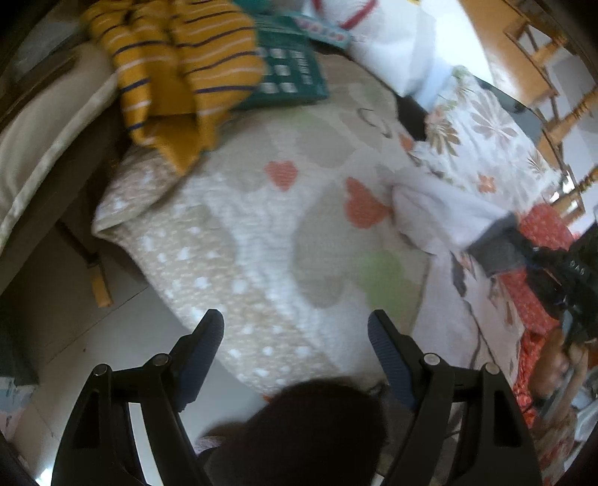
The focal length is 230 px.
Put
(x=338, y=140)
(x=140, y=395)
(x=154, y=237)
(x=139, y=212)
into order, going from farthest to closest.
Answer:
(x=338, y=140) > (x=154, y=237) > (x=139, y=212) > (x=140, y=395)

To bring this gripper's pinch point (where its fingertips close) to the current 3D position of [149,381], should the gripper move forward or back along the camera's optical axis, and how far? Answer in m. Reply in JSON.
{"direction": "back", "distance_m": 0.076}

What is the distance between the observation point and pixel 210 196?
8.43 inches

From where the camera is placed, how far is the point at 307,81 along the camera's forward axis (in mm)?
322

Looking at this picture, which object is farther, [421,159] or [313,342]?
[421,159]

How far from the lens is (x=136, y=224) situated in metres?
0.205

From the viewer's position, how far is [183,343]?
0.254 feet

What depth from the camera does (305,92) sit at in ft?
1.053

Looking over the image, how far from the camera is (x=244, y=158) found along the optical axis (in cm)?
24.1

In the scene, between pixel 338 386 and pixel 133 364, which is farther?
pixel 133 364

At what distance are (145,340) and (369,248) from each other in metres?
0.477

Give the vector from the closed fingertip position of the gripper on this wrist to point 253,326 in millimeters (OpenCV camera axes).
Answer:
(-42, 39, 86)

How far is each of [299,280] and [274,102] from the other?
0.855ft

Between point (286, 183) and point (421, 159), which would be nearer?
point (286, 183)

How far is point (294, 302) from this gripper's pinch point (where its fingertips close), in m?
0.095

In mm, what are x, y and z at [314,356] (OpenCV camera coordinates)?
(19, 112, 227)

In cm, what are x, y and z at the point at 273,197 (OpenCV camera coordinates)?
(-2.4, -5.7, 24.2)

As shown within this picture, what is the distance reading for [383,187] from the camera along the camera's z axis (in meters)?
0.373

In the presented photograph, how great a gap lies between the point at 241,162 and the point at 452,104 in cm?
66.0

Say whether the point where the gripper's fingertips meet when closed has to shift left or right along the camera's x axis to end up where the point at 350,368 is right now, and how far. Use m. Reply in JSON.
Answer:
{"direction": "right", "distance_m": 0.062}

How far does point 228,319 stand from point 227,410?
325mm

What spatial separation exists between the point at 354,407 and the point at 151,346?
42.3 centimetres

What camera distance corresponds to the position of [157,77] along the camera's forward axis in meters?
0.131

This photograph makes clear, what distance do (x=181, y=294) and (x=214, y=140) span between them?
166 mm

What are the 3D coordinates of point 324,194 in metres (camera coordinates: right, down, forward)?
(0.036, -0.070, 0.282)

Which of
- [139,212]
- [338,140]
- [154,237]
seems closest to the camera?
[139,212]

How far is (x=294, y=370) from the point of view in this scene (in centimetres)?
22.7
